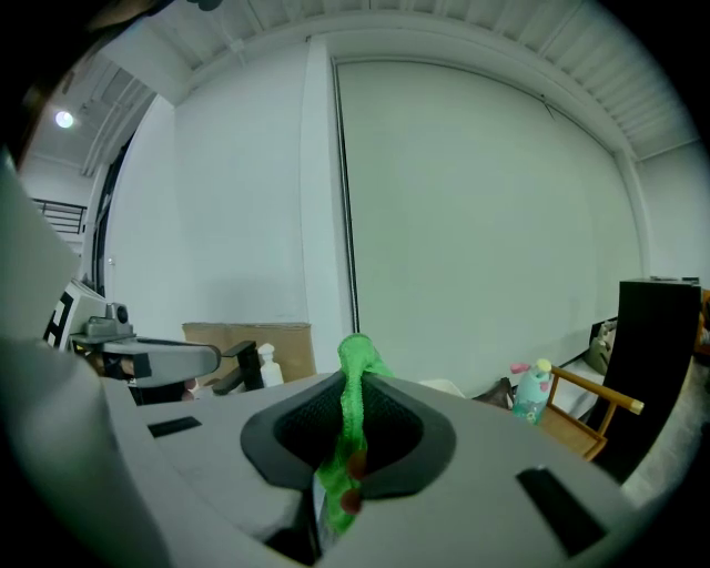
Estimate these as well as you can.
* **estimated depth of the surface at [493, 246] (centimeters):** 61.3
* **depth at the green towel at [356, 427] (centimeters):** 9.4
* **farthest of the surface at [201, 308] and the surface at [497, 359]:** surface at [497, 359]
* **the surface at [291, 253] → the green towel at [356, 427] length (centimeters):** 47.7
